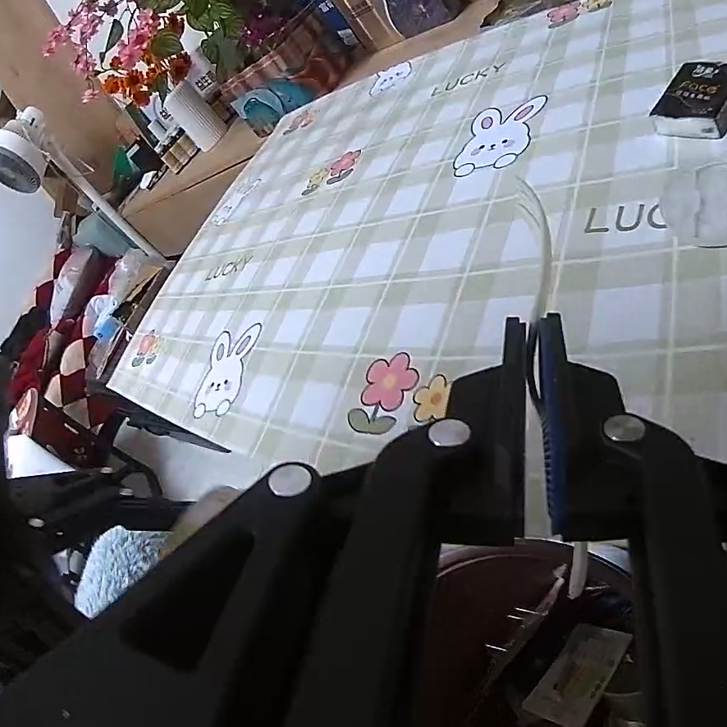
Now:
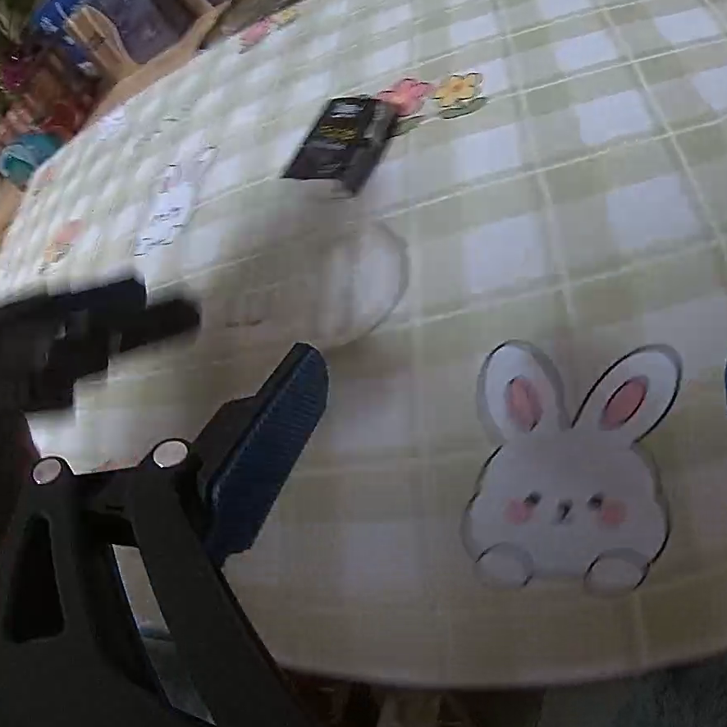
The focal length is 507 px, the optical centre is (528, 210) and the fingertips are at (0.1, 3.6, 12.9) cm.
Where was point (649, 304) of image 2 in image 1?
out of view
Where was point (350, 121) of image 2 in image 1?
[711, 80]
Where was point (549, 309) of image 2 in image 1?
out of view
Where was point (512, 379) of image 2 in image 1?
out of view
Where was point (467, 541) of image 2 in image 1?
out of view
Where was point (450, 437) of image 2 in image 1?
out of view
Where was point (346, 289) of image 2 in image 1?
out of view
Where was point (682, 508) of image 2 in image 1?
out of view
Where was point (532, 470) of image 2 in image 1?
out of view
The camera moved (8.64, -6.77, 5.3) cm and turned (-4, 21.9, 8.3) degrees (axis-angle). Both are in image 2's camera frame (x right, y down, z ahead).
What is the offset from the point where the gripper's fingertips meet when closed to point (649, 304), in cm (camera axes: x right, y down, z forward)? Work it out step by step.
Match in image 1: out of view, so can't triangulate
Depth by eye ≈ 18.8 cm
Right of the camera ≈ 4.6 cm
Down from the camera ≈ 3.6 cm
From the fingertips = (right, down, depth) − fingertips = (4.6, 3.6, 18.8) − (0.1, 3.6, 12.9) = (4.5, 0.0, 5.9) cm
Between the fingers? no
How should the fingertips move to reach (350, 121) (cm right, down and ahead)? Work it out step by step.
Match in image 1: (711, 80)
Lens distortion: too large to triangulate
Depth by eye ≈ 28.1 cm
Right of the camera ≈ -10.4 cm
Down from the camera ≈ -5.2 cm
From the fingertips = (right, down, depth) − fingertips = (-10.4, -5.2, 28.1) − (0.1, 3.6, 12.9) = (-10.5, -8.8, 15.2) cm
Between the fingers? no
